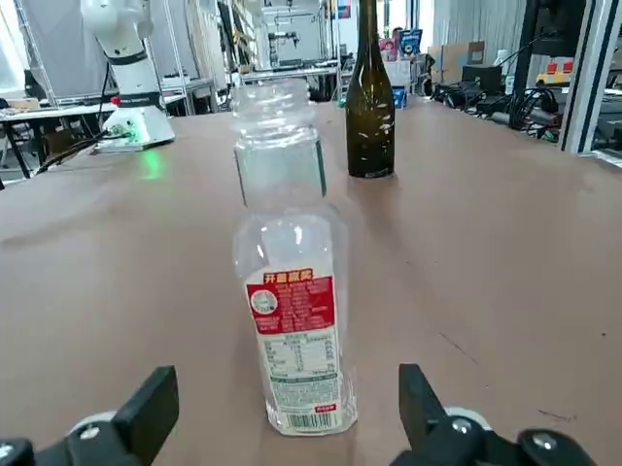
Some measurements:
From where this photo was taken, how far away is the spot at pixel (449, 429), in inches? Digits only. 3.7
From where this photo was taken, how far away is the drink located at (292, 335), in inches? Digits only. 7.3
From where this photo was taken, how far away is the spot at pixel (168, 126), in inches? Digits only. 44.9
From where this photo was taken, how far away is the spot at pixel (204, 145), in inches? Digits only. 43.4
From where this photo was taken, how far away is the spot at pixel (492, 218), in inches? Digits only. 19.0
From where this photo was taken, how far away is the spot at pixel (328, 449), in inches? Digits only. 8.7
